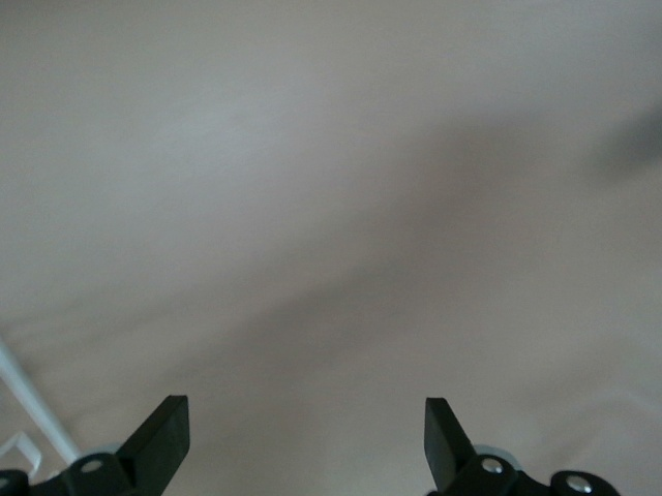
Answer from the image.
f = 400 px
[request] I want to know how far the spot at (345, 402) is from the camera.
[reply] 0.555 m.
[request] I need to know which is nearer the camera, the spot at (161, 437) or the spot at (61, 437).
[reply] The spot at (161, 437).
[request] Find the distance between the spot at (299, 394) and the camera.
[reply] 0.540 m.
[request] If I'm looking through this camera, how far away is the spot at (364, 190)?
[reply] 0.515 m.
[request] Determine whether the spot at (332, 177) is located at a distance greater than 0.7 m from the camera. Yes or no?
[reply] No.
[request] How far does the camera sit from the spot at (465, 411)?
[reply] 0.597 m.
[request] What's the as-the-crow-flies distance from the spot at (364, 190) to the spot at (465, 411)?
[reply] 0.364 m.
